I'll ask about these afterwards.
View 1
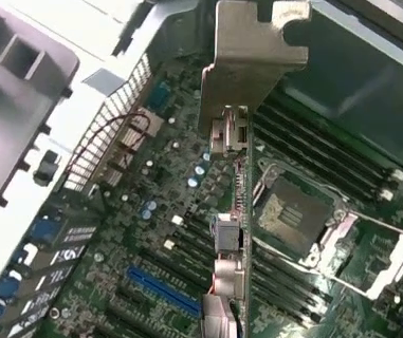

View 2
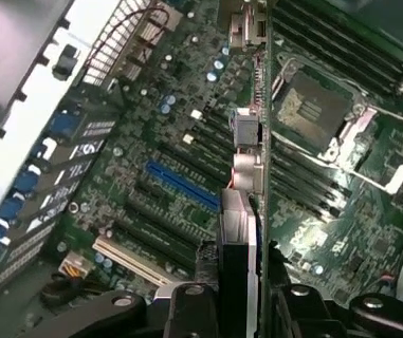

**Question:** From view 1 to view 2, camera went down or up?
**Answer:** down

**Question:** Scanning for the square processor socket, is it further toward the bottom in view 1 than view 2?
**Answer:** yes

